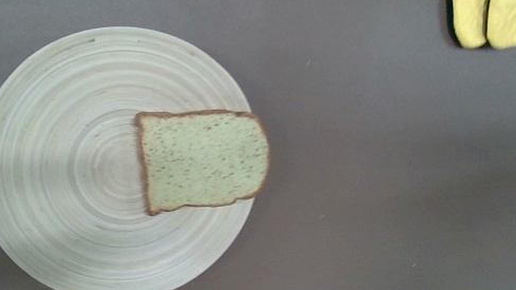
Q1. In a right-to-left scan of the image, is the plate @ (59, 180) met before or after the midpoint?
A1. after

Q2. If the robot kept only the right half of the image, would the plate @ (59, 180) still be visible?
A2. no

